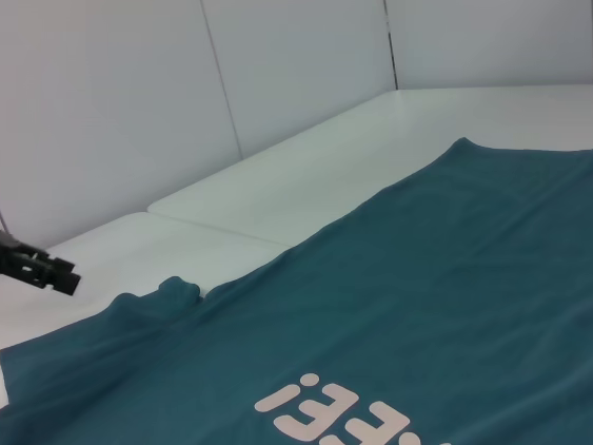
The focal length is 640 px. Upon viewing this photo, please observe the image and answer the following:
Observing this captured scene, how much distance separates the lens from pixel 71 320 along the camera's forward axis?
654mm

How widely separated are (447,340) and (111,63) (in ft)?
2.143

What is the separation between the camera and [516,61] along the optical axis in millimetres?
1047

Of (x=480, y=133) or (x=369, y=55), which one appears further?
(x=369, y=55)

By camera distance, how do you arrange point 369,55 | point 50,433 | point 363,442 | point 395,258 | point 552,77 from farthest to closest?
1. point 369,55
2. point 552,77
3. point 395,258
4. point 50,433
5. point 363,442

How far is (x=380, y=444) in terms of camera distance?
15.20 inches

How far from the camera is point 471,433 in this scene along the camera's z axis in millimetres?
377

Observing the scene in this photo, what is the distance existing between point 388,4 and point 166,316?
0.824 meters

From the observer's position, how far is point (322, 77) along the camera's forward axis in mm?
1146

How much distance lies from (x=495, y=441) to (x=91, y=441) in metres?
0.273

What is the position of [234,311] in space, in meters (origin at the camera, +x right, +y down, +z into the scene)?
(-0.056, 0.081, 0.579)

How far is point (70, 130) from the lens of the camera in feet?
2.928

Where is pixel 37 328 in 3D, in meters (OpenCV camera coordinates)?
(-0.263, 0.108, 0.654)

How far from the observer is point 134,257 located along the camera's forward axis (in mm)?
771

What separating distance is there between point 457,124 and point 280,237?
38.3 centimetres

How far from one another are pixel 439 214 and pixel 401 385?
27.8cm

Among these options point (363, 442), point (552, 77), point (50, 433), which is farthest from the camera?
point (552, 77)

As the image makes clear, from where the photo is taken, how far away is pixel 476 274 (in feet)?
1.771

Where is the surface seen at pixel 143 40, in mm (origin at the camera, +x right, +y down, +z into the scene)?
(-221, -263, 928)

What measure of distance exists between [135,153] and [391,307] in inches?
22.23

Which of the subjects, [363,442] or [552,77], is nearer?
[363,442]

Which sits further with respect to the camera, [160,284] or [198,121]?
[198,121]

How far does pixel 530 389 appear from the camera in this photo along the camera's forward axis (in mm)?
398
